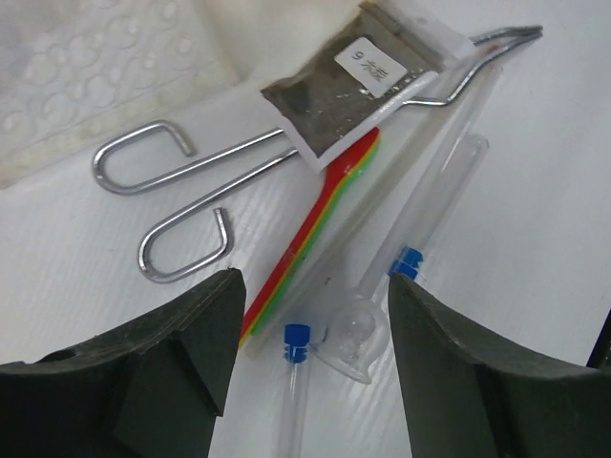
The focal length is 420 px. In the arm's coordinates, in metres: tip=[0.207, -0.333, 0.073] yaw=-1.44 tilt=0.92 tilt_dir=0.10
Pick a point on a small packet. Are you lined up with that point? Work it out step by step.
Small packet: at (390, 52)
Spot straight below the gripper: (314, 270)
Gap right in the picture ≈ 0.037 m
Gap up in the picture ≈ 0.104 m
Picture right, in the arm's axes = (cos(yaw), sin(yaw)) = (cos(-1.44), sin(-1.44)) = (0.130, -0.991)
Picture up, in the arm's axes = (-sin(yaw), cos(yaw)) = (0.991, 0.130)
Move = gap right · picture right + gap up · picture up = 0.037 · (0.130, -0.991) + 0.104 · (0.991, 0.130) = (0.108, -0.023) m
New position = tip + move = (0.207, -0.333) + (0.108, -0.023) = (0.315, -0.356) m
Length of the move = √(0.108² + (-0.023)²) = 0.110 m
Lined up (within 0.02 m)? 0.110 ≥ 0.02, so no
